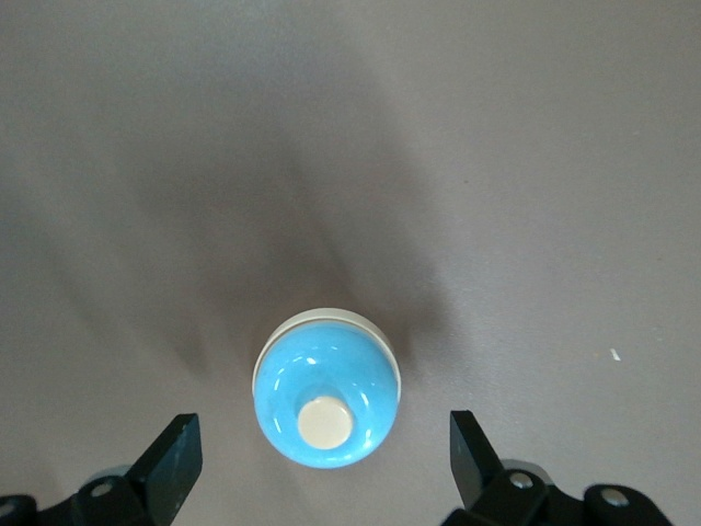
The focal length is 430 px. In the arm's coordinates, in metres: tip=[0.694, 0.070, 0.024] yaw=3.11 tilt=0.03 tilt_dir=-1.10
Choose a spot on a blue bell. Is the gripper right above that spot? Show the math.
Blue bell: at (326, 388)
Where the gripper would land: (325, 419)
Offset right in the image ≈ 0.001 m
Offset up in the image ≈ 0.016 m
Image right, in the arm's axes = (cos(yaw), sin(yaw)) = (cos(3.11), sin(3.11)) = (-1.000, 0.032)
Image up, in the arm's axes = (-sin(yaw), cos(yaw)) = (-0.032, -1.000)
Move = offset right * image right + offset up * image up = 0.001 * (-1.000, 0.032) + 0.016 * (-0.032, -1.000) = (-0.002, -0.016) m
Goal = tip + move = (0.694, 0.070) + (-0.002, -0.016) = (0.692, 0.054) m
Distance to move = sqrt((-0.002)^2 + (-0.016)^2) = 0.016 m
Lined up (within 0.02 m)? 0.016 < 0.02, so yes
